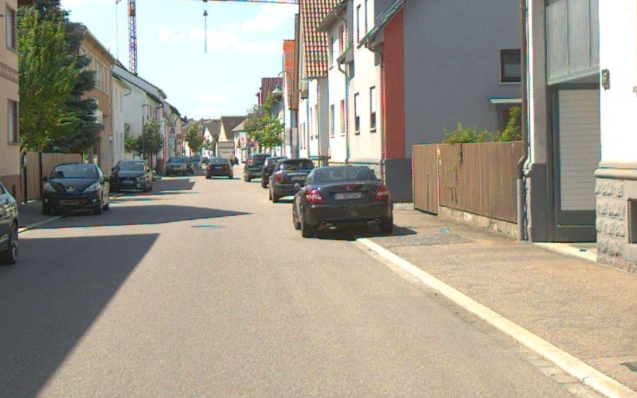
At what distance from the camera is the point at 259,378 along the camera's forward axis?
8.21m

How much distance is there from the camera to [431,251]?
18228mm

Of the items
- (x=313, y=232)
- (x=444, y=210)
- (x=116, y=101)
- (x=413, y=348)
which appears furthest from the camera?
(x=116, y=101)

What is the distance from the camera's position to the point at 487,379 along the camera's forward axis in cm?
826

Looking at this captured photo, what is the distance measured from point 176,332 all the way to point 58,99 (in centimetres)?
3450

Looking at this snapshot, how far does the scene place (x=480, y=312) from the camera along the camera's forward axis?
38.5ft

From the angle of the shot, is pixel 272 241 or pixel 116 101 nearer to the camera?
pixel 272 241

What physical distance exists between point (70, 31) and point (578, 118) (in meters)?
34.9

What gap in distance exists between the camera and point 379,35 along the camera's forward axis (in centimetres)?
3544

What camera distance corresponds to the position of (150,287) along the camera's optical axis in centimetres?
1381

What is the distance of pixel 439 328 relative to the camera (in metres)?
10.7

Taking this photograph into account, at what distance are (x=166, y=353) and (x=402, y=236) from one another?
12695 millimetres

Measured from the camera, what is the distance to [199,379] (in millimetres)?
8238

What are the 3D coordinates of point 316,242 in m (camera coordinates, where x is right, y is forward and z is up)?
(-0.04, 20.84, -0.74)

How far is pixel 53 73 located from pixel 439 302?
32.8 m

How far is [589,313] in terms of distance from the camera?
1113 centimetres

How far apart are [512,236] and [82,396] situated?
44.8ft

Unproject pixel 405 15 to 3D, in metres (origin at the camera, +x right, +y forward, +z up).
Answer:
(2.63, 35.47, 5.31)

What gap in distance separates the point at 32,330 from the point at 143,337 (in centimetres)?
115

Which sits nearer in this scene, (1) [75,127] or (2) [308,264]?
(2) [308,264]

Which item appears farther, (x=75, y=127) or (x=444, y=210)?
(x=75, y=127)

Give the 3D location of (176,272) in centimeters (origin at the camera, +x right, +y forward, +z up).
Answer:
(-192, 1571, -94)

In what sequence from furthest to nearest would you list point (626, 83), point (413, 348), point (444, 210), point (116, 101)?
point (116, 101) → point (444, 210) → point (626, 83) → point (413, 348)
